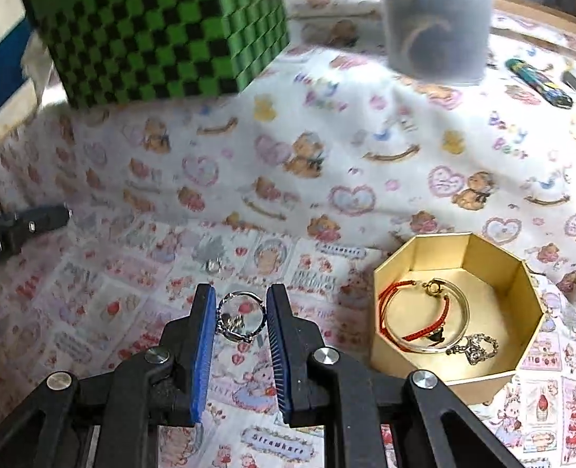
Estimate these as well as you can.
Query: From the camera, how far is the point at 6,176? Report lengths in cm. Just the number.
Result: 39.0
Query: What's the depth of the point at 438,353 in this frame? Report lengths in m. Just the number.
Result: 0.195
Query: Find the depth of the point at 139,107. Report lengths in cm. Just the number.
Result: 23.8
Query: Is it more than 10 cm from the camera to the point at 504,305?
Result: Yes.
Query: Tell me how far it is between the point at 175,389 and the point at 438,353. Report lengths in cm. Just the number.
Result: 18.6
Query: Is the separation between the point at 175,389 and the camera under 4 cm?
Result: No.
